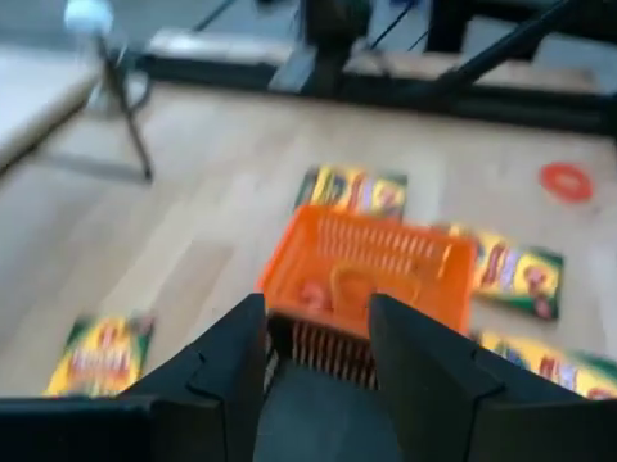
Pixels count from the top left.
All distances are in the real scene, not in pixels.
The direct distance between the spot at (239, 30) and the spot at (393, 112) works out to 2634 mm.
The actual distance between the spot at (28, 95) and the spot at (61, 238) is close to 154 mm.
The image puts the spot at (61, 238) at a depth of 434 mm.
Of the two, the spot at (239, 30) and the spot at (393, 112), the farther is the spot at (239, 30).
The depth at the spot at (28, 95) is 353 mm.
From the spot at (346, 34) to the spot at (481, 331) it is 402 mm.
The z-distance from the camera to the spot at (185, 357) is 69 mm.
